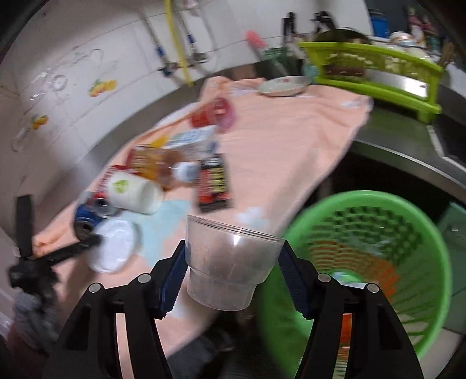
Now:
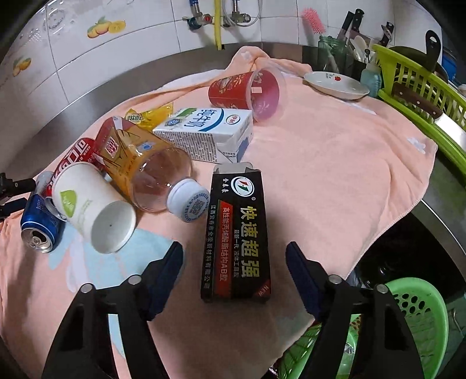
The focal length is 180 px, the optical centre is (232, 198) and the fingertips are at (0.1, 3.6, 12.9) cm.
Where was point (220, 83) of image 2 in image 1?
[197, 113]
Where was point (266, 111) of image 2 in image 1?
[230, 122]
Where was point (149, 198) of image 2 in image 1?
[167, 179]
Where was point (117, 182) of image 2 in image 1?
[147, 175]
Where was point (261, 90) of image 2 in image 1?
[225, 110]
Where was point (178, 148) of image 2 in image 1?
[176, 151]
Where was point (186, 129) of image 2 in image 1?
[180, 144]
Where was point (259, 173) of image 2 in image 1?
[224, 154]
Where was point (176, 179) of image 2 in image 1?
[178, 163]
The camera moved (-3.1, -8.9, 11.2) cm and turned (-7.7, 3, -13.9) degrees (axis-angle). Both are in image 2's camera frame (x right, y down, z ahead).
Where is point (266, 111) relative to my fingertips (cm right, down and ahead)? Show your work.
Same point in image 1: (230, 122)
Lens distortion: too large to triangulate
Depth by eye ≈ 25.5 cm
Right of the camera ≈ 5.3 cm
Down from the camera ≈ -13.7 cm
From the fingertips = (right, down, depth) - fingertips = (5.3, -13.7, 25.5) - (0.1, 3.6, 12.9) = (5.2, -17.3, 12.6) cm
Would closing now pinch that exact spot? no
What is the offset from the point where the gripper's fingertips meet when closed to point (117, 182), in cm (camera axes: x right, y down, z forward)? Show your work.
Same point in image 1: (147, 175)
Lens distortion: too large to triangulate
Depth by eye ≈ 13.5 cm
Right of the camera ≈ -10.2 cm
Down from the camera ≈ -1.4 cm
From the fingertips = (right, down, depth) - fingertips = (-10.2, -1.4, 13.5) - (0.1, 3.6, 12.9) = (-10.3, -5.0, 0.6) cm
Would closing now pinch that exact spot? no
